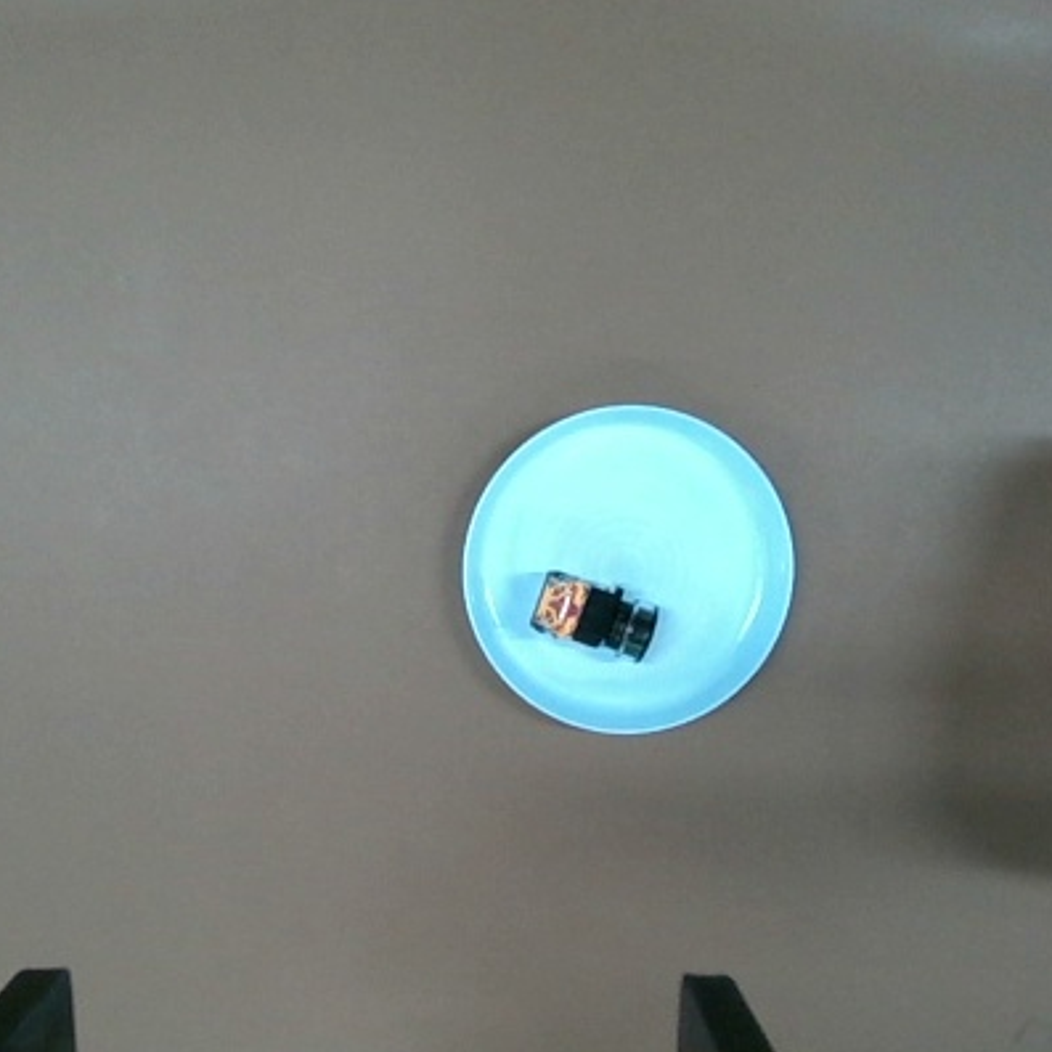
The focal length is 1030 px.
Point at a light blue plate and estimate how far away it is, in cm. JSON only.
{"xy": [639, 499], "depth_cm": 59.1}
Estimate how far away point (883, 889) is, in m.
0.61
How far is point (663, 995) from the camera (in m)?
0.63
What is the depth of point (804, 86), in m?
0.57
